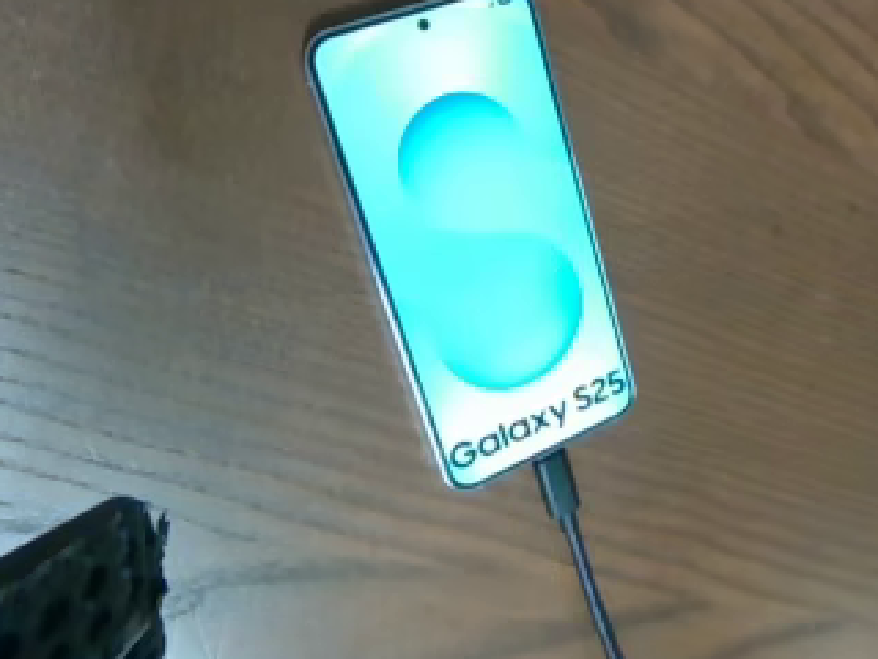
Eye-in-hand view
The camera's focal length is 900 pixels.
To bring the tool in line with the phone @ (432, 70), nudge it left.
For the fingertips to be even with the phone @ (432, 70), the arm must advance 17.8 cm.
